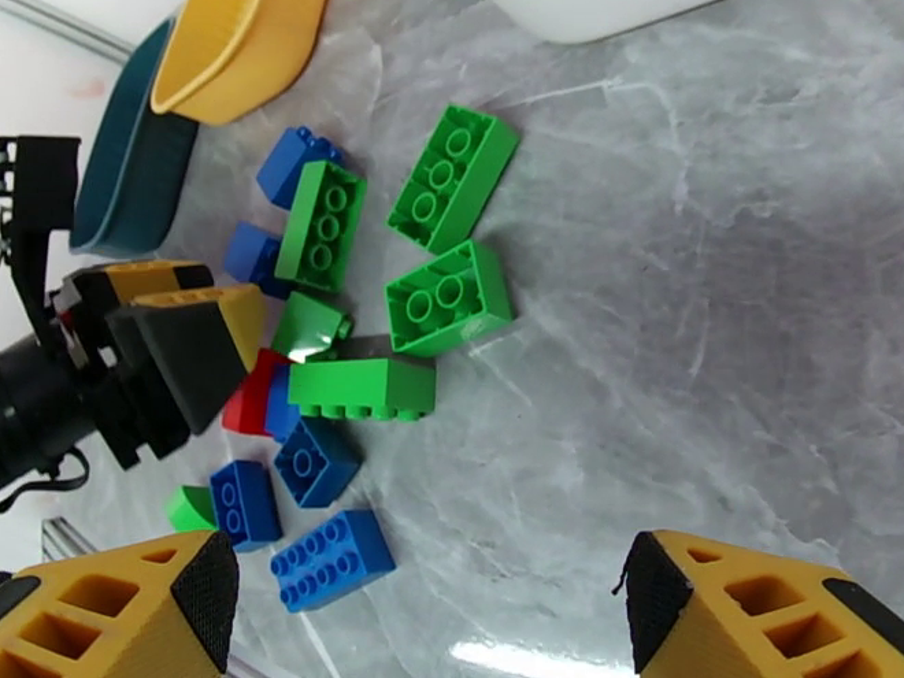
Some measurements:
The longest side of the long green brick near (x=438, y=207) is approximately 6.3 cm.
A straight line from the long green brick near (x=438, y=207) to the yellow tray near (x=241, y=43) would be 20.5 cm long.
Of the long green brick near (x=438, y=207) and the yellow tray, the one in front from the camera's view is the long green brick.
